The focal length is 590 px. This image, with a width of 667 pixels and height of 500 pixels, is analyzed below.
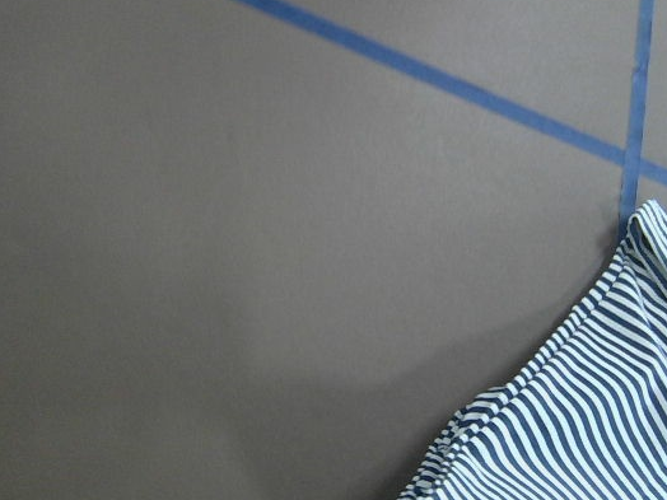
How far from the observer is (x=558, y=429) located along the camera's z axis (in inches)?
10.31

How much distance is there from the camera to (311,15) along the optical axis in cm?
27.7

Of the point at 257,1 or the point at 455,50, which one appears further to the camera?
the point at 455,50

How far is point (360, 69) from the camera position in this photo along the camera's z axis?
0.910ft

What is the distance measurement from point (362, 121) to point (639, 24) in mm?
184

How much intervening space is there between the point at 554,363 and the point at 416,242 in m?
0.084

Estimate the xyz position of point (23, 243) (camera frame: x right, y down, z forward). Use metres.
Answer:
(-0.116, -0.002, 0.224)

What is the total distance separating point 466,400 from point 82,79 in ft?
0.688

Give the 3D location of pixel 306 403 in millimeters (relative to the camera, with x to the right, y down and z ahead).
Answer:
(-11, 61, 238)

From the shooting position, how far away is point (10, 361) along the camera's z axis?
0.214 meters

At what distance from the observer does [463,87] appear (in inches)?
11.42

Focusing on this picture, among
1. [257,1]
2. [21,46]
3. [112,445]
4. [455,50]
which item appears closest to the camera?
[112,445]

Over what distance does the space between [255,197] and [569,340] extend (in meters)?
0.158

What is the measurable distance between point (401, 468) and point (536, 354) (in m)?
0.081

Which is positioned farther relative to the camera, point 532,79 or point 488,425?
point 532,79

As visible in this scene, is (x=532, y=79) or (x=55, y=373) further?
(x=532, y=79)

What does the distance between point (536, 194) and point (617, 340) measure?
0.261ft

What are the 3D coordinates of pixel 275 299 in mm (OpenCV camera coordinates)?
(-24, 20, 244)

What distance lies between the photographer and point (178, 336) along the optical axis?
9.09 inches

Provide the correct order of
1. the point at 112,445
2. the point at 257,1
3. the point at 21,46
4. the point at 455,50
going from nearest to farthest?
the point at 112,445, the point at 21,46, the point at 257,1, the point at 455,50

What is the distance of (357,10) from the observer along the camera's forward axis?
0.931ft

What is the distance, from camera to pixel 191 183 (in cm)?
24.5

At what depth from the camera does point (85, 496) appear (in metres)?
0.211
